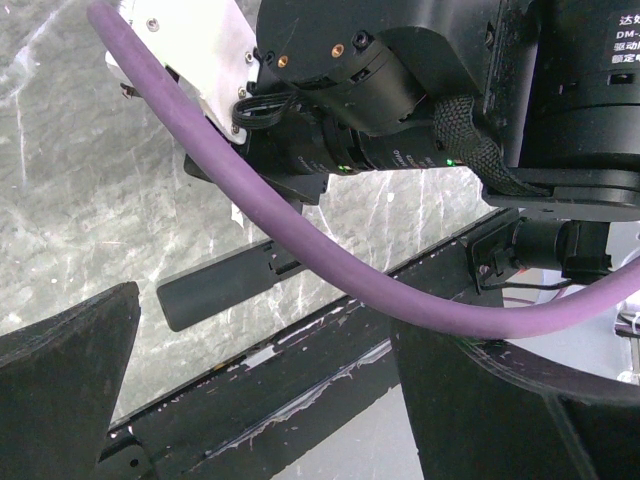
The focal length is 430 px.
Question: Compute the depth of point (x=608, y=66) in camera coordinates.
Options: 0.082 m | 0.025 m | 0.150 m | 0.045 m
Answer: 0.150 m

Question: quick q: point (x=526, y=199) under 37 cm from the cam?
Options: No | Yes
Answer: Yes

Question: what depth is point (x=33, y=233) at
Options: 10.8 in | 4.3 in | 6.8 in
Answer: 10.8 in

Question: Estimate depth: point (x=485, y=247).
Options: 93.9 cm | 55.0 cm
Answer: 55.0 cm

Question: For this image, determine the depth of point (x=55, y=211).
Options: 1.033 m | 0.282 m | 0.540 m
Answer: 0.282 m

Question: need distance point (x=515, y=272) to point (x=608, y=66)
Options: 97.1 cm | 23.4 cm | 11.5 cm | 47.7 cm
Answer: 47.7 cm

